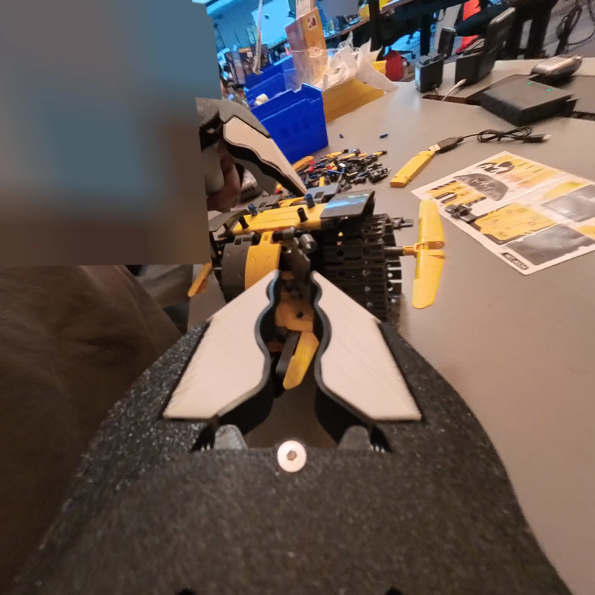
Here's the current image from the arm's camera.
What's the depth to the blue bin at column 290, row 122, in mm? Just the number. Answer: 534
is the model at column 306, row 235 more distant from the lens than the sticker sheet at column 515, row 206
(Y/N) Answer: N.
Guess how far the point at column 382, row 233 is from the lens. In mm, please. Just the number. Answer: 150
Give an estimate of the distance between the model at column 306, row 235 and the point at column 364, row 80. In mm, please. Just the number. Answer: 798
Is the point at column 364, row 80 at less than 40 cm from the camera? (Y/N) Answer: N.
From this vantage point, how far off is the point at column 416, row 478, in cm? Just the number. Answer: 4.9
